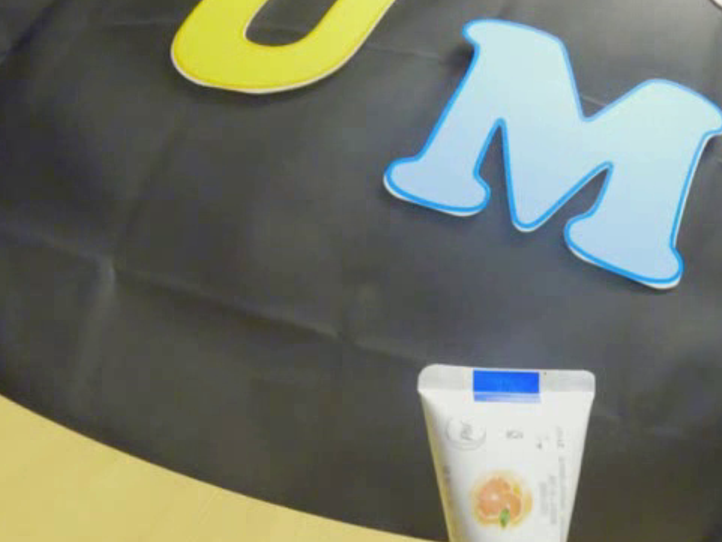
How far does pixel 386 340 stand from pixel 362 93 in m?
0.36

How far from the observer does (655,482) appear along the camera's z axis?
0.49m

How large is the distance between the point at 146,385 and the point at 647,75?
2.735 feet

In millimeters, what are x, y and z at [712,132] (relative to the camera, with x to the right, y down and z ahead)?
(450, -250, 515)

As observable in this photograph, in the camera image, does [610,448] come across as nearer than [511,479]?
No

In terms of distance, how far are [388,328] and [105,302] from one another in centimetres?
40.8

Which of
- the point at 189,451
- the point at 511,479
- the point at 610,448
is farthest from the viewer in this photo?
the point at 189,451

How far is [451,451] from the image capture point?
85 mm

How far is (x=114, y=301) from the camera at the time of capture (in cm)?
61.9

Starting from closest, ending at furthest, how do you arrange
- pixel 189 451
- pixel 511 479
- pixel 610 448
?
pixel 511 479 < pixel 610 448 < pixel 189 451

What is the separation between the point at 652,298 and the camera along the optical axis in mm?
520

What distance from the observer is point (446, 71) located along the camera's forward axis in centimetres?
58.2

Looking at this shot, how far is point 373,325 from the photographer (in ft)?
1.87

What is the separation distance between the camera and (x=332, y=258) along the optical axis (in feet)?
1.91

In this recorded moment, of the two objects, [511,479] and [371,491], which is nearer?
[511,479]

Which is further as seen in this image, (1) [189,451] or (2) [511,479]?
(1) [189,451]

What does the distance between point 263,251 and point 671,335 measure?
527mm

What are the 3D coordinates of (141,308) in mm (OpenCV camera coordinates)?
(-303, 39, 612)

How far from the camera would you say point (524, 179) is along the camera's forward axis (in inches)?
22.11

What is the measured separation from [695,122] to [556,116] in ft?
0.67

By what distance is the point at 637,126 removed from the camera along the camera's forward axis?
1.780 ft

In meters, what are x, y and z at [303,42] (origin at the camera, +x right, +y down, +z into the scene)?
(-0.107, -0.365, 0.612)

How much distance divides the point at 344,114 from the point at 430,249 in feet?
0.76
